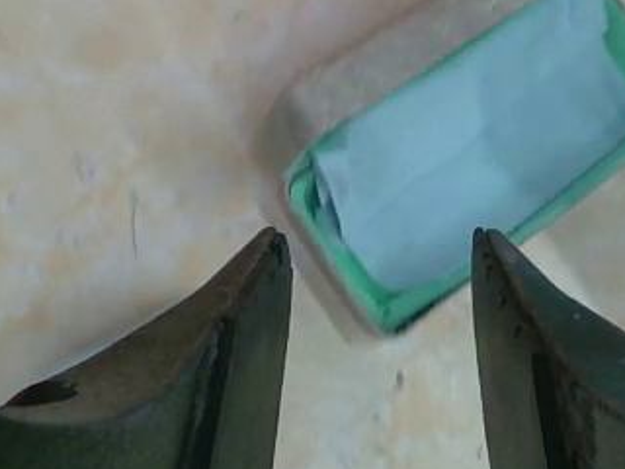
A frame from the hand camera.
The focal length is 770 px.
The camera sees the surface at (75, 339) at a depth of twenty-six centimetres.
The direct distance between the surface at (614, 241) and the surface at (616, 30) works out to nine centimetres.
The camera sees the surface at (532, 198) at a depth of twenty-nine centimetres.
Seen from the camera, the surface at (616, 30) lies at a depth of twenty-nine centimetres.
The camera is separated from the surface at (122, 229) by twenty-seven centimetres.
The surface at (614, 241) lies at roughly twenty-nine centimetres from the camera.
